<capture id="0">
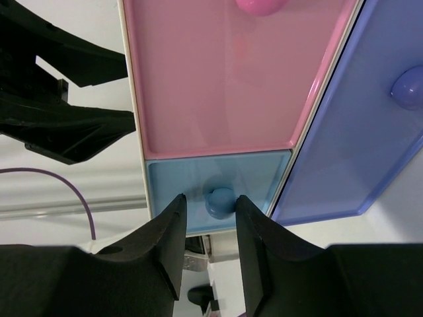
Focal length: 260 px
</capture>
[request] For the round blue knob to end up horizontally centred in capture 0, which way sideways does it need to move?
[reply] Left
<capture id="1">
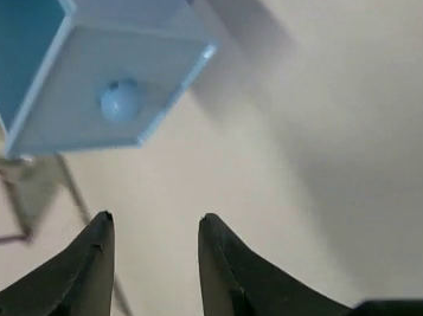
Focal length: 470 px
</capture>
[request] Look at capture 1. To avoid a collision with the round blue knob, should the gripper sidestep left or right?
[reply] Right
